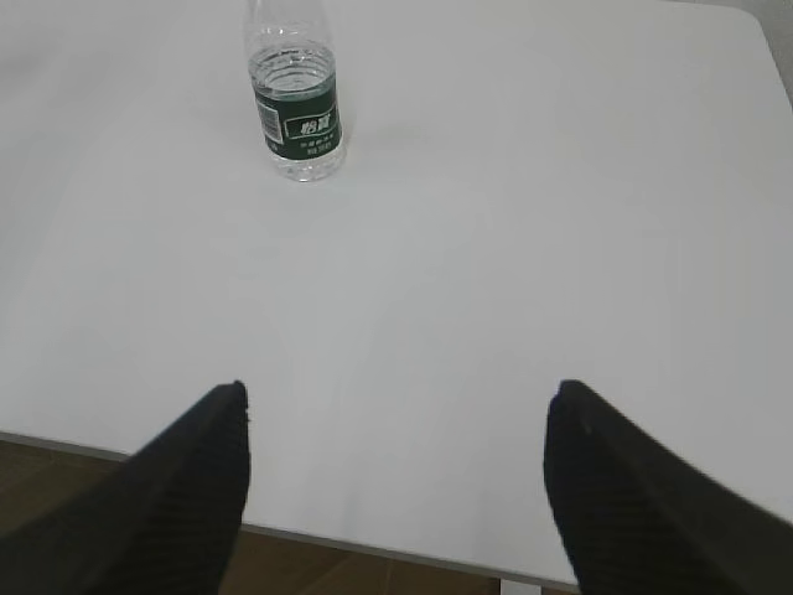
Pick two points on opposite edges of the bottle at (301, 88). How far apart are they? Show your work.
Physical span: about 5.8 cm
Edges: (253, 93), (336, 85)
Apparent span = sqrt((336 - 253)^2 + (93 - 85)^2) = 83 px
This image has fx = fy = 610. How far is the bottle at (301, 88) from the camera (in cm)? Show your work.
Distance from the camera = focal length * physical span / apparent span = 610 * 5.8 / 83 = 42.6 cm
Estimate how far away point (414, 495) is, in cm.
33.0
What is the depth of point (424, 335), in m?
0.39
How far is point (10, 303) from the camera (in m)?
0.40
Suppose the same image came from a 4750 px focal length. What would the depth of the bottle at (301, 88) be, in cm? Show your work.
Distance from the camera = focal length * physical span / apparent span = 4750 * 5.8 / 83 = 331.9 cm
